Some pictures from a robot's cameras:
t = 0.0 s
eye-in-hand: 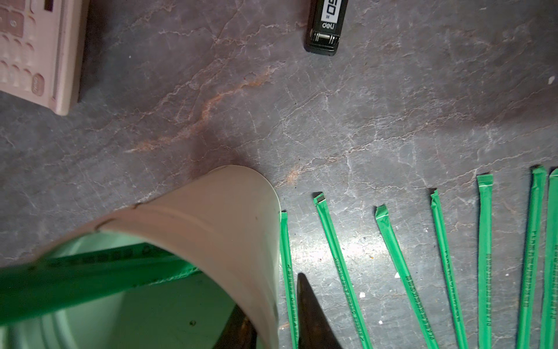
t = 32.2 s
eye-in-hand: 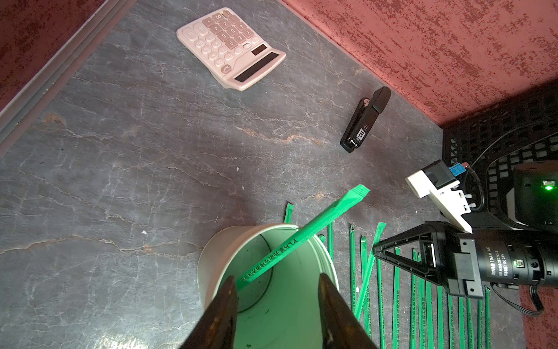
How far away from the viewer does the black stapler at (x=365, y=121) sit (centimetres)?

39.2

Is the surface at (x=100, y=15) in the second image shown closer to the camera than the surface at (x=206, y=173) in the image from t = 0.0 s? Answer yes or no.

No.

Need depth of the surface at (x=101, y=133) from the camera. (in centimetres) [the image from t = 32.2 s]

24.8

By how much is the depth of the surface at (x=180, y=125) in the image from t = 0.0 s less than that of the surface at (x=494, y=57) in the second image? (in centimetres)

21.2

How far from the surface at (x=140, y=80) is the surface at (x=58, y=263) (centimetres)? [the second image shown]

22.9

